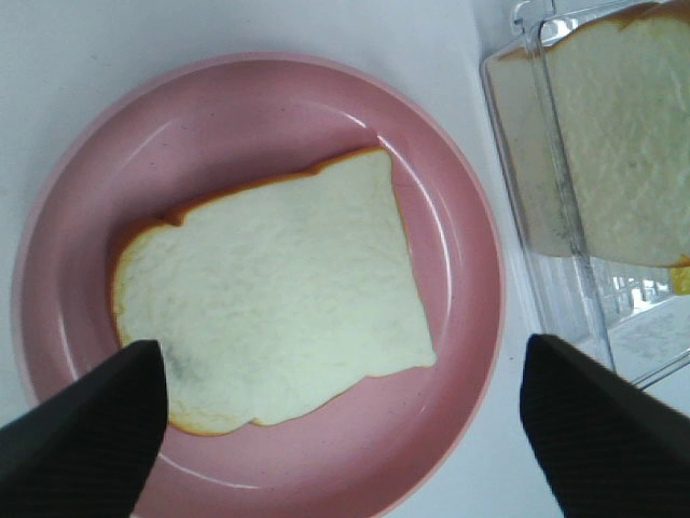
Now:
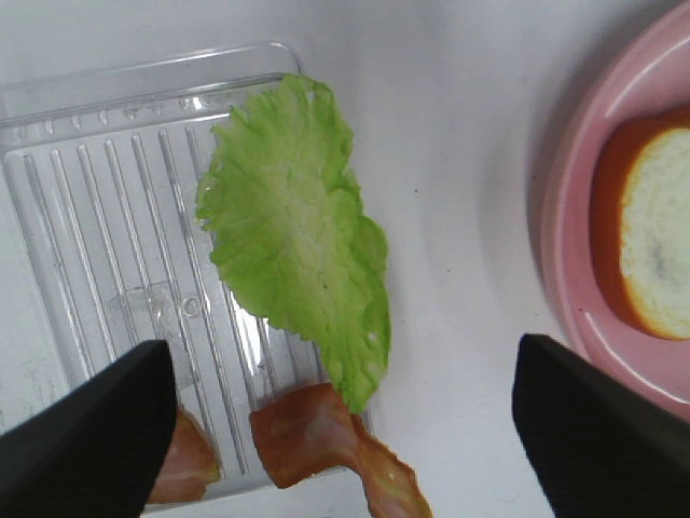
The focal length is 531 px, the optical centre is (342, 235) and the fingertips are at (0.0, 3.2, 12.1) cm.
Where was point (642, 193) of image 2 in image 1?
[133, 299]
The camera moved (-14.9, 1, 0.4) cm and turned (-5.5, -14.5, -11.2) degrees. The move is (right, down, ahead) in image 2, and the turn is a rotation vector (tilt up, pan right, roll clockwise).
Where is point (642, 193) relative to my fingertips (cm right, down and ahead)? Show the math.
In image 1: (133, 299)
Lens distortion: small
Corrected for the turn = (133, 299) rotated by (5.5, 14.5, 11.2) degrees = (274, 219)
Parallax in x = 274 - 642 = -368 px
Pixels from centre = 274 - 342 = -68 px
Depth = (focal length * move right - pixels from centre * move ahead) / parallax = (531 * (-14.9) - (-68) * 0.4) / (-368) = (-7911.9 - (-27.2)) / (-368) = -7884.7 / (-368) = 21.4 cm
Right of the camera ≈ 11.9 cm
Down from the camera ≈ -1.7 cm
From the fingertips = (right, down, depth) - fingertips = (11.9, -1.7, 21.4) - (0.0, 3.2, 12.1) = (11.9, -4.9, 9.3) cm
If I closed now, would that point be between the fingertips? no
